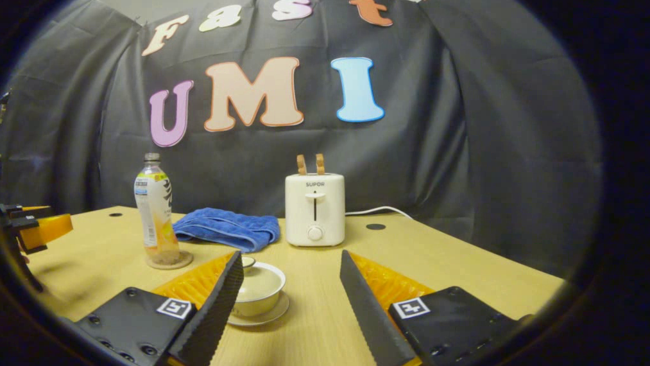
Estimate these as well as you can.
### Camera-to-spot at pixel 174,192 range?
The spot at pixel 174,192 sits about 72.2 cm away.

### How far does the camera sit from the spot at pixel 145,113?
Maybe 66.7 cm.

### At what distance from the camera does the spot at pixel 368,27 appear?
Somewhere near 66.9 cm.

